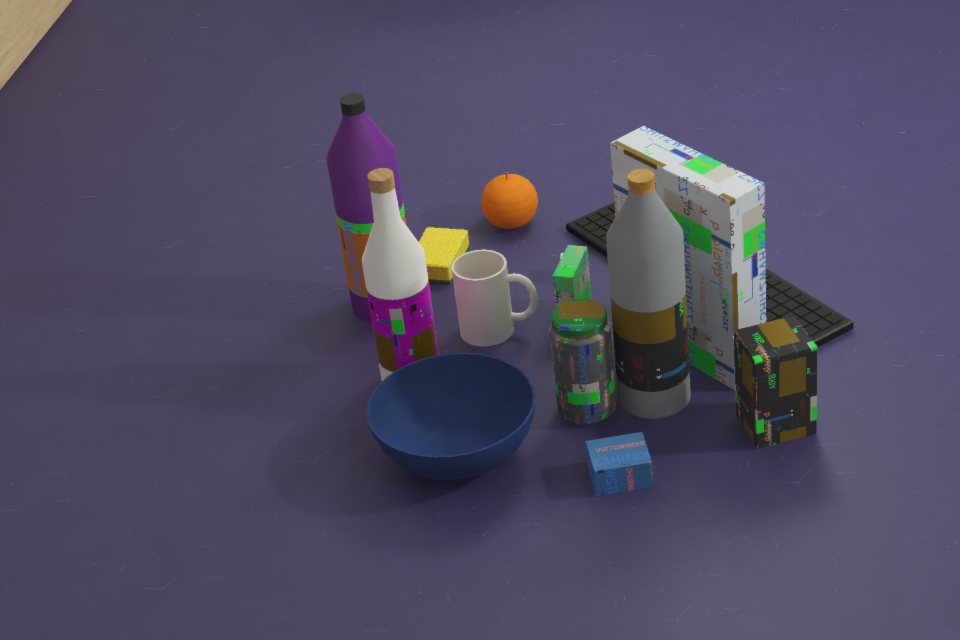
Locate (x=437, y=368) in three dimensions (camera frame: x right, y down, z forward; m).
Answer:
(-0.052, 0.059, 2.192)

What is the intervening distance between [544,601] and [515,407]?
30.3cm

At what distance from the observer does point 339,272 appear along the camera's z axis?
8.195 ft

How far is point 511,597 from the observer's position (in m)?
1.937

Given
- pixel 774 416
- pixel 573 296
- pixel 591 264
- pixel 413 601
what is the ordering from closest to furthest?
pixel 413 601 < pixel 774 416 < pixel 573 296 < pixel 591 264

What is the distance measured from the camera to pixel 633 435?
2.080 meters

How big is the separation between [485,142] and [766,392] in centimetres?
84.7

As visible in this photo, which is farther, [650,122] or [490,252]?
[650,122]

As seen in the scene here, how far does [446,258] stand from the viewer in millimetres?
2441

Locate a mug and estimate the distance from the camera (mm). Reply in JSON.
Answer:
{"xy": [487, 297], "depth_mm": 2277}

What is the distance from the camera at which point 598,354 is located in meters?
2.106

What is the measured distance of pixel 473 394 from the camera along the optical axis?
2.193 metres

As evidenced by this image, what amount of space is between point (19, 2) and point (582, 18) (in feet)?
3.202

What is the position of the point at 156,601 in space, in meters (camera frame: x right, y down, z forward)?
(-0.356, 0.310, 1.989)

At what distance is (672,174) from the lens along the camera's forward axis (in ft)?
6.894

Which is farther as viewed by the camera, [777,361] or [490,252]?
[490,252]

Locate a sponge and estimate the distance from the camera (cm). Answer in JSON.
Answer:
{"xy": [443, 252], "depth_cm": 245.4}

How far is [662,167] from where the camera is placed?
6.932 ft

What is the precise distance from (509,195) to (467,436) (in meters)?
0.459
